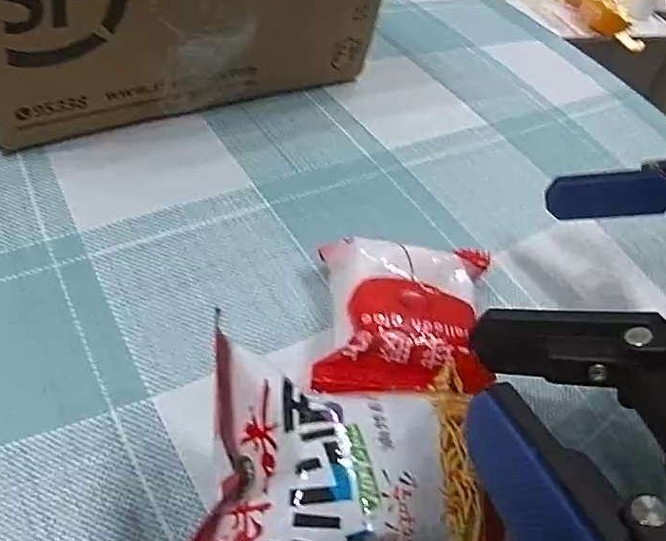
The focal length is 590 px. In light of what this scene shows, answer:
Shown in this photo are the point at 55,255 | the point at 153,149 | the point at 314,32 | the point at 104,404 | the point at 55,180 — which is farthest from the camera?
the point at 314,32

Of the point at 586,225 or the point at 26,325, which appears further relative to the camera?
the point at 586,225

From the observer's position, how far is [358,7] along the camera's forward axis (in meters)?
0.279

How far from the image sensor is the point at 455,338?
0.190 meters

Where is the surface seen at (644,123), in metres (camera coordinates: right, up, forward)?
(0.244, 0.103, 0.393)

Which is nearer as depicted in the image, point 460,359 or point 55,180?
point 460,359

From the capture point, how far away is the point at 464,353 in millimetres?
187

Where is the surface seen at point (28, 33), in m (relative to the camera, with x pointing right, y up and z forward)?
(-0.115, 0.091, 0.190)

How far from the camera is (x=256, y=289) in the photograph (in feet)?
0.697

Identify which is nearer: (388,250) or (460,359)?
(460,359)

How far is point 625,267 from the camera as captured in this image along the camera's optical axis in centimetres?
27.1

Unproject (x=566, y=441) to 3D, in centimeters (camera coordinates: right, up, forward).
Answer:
(8.8, -6.3, 19.7)

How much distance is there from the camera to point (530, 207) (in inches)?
11.19

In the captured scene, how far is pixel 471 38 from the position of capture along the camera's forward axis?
0.410 m

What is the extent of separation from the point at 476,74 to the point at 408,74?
0.182 feet

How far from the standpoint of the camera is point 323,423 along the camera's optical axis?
0.132m

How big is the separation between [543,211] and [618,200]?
5.2 centimetres

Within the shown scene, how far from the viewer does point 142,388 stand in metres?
0.175

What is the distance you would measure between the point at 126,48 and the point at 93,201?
67 millimetres

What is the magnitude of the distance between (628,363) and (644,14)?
100.8cm

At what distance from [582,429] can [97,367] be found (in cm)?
17.5

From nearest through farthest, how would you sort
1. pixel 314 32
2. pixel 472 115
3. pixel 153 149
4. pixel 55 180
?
1. pixel 55 180
2. pixel 153 149
3. pixel 314 32
4. pixel 472 115

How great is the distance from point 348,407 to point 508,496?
0.049m
